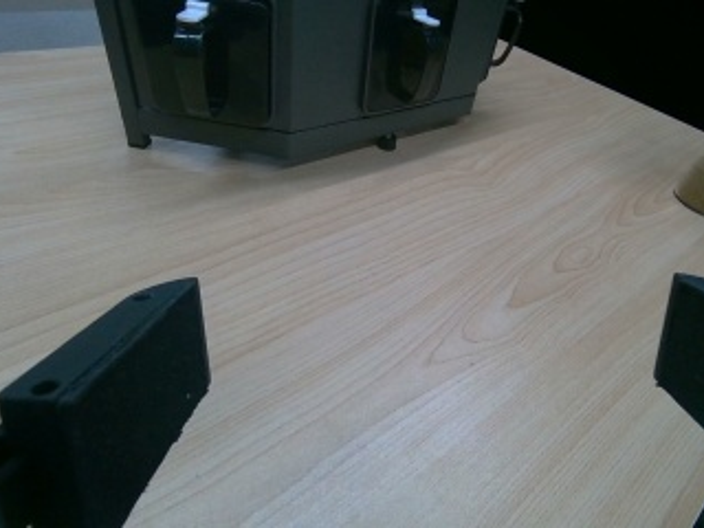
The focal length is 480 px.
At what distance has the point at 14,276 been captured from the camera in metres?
0.284

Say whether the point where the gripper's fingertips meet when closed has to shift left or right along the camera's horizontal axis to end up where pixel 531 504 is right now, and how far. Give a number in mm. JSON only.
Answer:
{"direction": "right", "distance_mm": 64}

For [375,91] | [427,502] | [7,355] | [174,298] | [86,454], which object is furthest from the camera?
[375,91]

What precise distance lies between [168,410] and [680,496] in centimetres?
24.8

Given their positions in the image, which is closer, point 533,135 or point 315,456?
point 315,456

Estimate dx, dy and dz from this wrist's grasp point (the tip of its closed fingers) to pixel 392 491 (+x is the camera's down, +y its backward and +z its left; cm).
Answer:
(9.3, -9.6, -0.2)

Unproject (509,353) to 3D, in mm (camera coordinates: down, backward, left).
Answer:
(53, -277, -93)

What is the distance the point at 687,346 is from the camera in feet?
0.270

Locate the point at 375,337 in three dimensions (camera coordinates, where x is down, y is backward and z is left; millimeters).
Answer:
(42, -275, -14)

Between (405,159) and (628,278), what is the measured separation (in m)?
0.214

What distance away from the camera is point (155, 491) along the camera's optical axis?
200 millimetres

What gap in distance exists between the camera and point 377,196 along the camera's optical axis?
1.279 ft

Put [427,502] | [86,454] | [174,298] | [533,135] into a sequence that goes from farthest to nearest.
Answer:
1. [533,135]
2. [427,502]
3. [174,298]
4. [86,454]

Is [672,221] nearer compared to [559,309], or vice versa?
[559,309]

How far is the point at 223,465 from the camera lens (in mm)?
211

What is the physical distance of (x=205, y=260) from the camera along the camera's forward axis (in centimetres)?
31.0

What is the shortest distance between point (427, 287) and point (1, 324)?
0.783 feet

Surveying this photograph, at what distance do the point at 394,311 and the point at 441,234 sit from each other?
94mm

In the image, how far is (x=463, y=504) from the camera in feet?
0.677

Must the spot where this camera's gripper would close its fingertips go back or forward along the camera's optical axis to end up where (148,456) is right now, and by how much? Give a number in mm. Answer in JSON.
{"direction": "back", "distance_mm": 35}

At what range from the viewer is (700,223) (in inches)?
16.56

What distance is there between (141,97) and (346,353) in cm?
26.0

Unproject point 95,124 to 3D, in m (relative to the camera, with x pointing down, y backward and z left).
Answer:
(-0.122, -0.430, 0.223)

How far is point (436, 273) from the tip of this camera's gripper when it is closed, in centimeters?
21.6

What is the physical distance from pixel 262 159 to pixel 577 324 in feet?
0.920

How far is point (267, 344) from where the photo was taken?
10.39 inches
